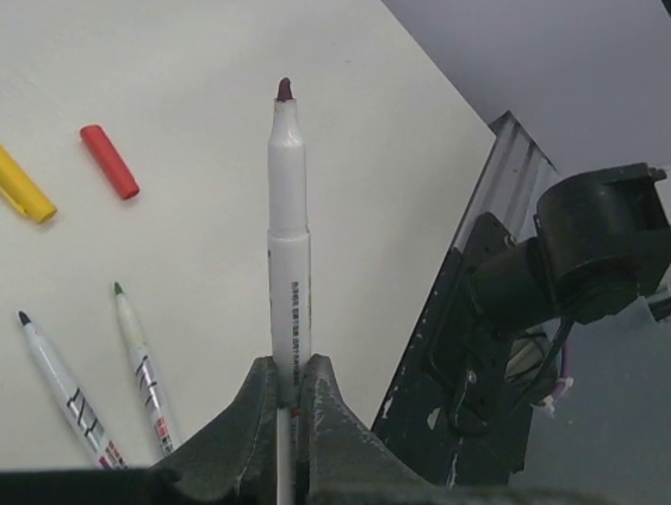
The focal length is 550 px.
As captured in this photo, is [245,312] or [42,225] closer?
[42,225]

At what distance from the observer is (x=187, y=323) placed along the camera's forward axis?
282mm

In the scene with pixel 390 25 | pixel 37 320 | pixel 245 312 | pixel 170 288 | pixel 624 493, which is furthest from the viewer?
pixel 390 25

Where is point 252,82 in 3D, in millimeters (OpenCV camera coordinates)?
(-60, -122, 397)

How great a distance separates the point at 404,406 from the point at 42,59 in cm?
29.4

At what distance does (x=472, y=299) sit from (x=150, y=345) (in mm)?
256

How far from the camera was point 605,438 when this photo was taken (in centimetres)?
48.7

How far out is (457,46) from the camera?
62.7cm

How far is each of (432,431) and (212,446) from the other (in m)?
0.297

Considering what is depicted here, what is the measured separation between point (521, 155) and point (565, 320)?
31.1 centimetres

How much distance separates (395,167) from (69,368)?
312 mm

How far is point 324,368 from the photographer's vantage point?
5.22 inches

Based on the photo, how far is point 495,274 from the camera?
16.36 inches

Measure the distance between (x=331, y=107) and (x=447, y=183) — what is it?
137mm

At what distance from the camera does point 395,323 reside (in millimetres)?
383

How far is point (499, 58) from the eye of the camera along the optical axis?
2.027 ft

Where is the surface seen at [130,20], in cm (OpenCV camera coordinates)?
(-13.0, -14.7, 34.7)

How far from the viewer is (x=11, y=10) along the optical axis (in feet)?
0.970

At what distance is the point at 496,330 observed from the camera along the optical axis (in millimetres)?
426

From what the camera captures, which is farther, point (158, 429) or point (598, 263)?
point (598, 263)

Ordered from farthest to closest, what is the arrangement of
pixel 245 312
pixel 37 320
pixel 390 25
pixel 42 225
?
pixel 390 25 > pixel 245 312 > pixel 42 225 > pixel 37 320

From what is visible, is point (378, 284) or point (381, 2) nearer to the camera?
point (378, 284)

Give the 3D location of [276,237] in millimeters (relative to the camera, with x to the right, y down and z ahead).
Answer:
(-13, -3, 120)
